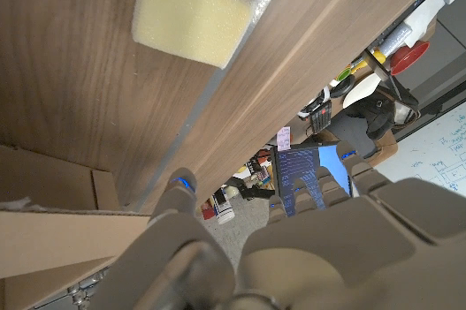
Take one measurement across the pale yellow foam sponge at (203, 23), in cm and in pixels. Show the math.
True span: about 10.1 cm
Edges: (137, 5), (243, 34)
Span in the image = sqrt((243 - 137)^2 + (34 - 5)^2) = 110 px
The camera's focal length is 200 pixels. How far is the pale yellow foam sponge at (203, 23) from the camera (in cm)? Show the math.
Distance = focal length * true span / span in the image = 200 * 10.1 / 110 = 18.4 cm
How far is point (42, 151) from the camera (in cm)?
24.3
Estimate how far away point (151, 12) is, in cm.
16.4
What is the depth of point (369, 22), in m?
0.329
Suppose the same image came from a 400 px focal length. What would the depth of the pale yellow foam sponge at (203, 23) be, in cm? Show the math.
Distance = focal length * true span / span in the image = 400 * 10.1 / 110 = 36.7 cm
